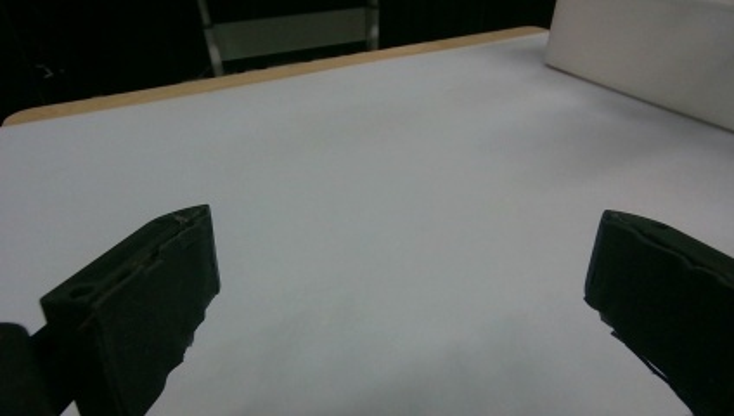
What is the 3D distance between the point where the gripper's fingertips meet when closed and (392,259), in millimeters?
101

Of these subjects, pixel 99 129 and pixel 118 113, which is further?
pixel 118 113

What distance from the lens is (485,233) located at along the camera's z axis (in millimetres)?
230

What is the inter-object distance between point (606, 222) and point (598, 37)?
0.413 metres

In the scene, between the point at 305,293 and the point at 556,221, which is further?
the point at 556,221

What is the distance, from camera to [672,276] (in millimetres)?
68

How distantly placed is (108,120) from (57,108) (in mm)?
117

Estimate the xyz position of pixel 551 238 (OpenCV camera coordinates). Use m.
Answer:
(0.112, 0.018, 0.227)

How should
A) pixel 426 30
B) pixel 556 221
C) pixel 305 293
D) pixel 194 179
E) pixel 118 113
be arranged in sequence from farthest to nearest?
1. pixel 426 30
2. pixel 118 113
3. pixel 194 179
4. pixel 556 221
5. pixel 305 293

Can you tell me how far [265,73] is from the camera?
48.7cm

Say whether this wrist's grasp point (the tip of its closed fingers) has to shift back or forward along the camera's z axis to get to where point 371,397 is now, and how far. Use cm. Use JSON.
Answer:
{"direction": "forward", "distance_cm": 4.0}

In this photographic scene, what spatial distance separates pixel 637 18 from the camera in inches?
14.12

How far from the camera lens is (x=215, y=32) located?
1564 millimetres

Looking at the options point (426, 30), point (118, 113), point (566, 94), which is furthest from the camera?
point (426, 30)

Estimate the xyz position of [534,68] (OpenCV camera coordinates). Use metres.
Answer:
(0.205, -0.172, 0.459)

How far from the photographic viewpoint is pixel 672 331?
0.070 m

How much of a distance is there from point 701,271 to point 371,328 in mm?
136

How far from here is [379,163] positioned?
28.9 cm

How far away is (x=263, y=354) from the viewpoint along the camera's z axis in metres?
0.167

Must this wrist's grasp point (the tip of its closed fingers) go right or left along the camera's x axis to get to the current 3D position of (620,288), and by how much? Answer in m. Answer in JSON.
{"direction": "right", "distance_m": 0.045}

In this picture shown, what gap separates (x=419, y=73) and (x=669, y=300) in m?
0.413

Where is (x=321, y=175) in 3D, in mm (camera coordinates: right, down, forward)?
(-34, -24, 276)

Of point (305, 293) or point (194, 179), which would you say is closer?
point (305, 293)

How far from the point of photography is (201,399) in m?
0.152

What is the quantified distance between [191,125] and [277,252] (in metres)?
0.191

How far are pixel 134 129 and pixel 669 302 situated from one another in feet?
1.251

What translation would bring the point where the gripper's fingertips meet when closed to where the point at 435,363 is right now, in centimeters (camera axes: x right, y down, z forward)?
(2.0, 6.1, 5.2)
